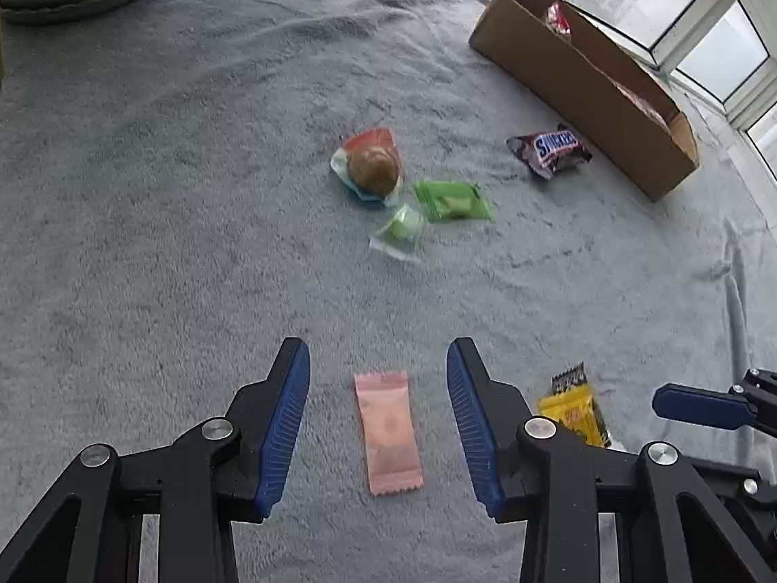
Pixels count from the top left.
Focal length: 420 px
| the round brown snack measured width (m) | 0.03 |
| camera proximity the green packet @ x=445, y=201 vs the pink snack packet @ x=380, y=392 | pink snack packet |
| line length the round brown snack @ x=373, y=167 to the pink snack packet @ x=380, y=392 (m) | 0.11 |
